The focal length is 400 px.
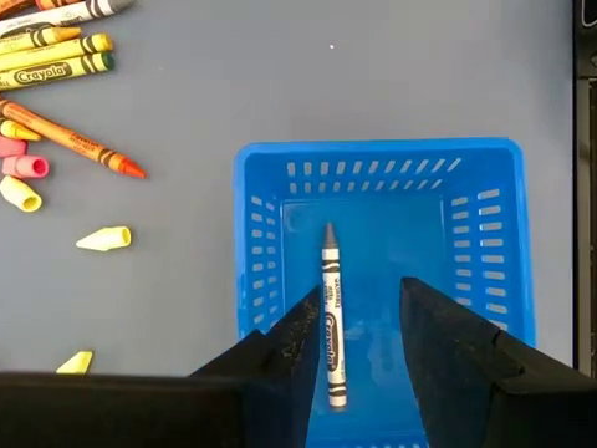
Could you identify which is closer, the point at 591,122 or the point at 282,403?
the point at 282,403

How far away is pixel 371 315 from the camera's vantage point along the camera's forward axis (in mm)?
206

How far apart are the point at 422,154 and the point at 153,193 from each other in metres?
0.137

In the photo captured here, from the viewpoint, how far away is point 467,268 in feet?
0.621

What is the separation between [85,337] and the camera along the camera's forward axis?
20.8cm

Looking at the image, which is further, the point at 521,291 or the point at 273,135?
the point at 273,135

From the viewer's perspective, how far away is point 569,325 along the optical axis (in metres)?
0.208

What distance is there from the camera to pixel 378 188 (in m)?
0.197

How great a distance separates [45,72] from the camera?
21.2 centimetres

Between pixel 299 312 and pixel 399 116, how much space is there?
0.536 ft

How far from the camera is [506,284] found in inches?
6.33

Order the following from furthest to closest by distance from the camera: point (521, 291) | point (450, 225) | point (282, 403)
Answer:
point (450, 225), point (521, 291), point (282, 403)

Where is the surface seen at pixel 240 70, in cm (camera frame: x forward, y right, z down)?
(21.7, -3.1, -8.2)

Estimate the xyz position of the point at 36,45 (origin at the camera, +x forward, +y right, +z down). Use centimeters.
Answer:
(21.3, -13.6, -9.3)

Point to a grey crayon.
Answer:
[333,326]

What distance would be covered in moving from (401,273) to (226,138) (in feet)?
0.379

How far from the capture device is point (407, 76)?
8.55 inches

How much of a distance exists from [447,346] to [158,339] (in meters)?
0.172
